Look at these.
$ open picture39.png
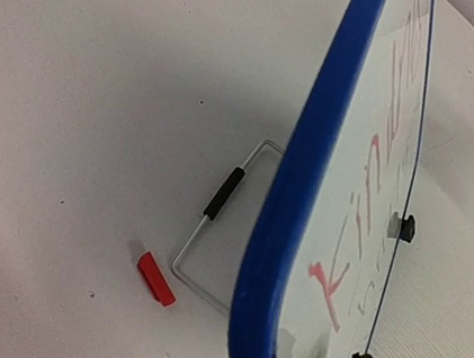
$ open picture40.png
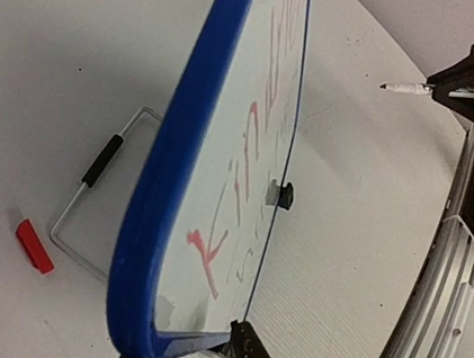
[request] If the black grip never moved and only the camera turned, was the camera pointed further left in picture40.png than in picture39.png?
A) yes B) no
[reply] B) no
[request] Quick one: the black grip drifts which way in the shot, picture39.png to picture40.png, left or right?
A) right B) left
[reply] B) left
